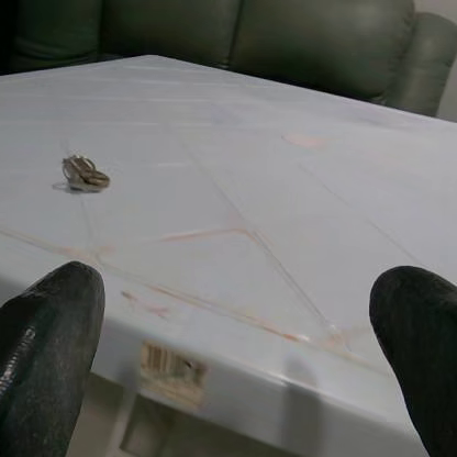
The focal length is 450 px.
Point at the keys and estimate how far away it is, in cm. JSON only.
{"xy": [85, 171], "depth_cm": 31.8}
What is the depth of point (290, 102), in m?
0.702
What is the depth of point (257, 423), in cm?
19.2
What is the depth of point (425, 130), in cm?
69.5
